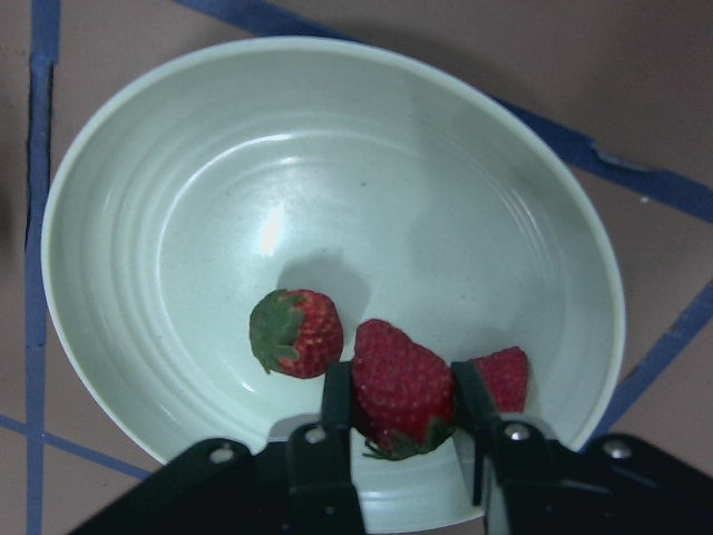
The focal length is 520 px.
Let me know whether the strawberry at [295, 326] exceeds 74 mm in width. no
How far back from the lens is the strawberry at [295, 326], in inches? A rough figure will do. 7 in
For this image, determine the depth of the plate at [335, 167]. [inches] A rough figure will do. 6 in
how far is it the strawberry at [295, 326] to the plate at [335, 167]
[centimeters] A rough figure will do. 5 cm
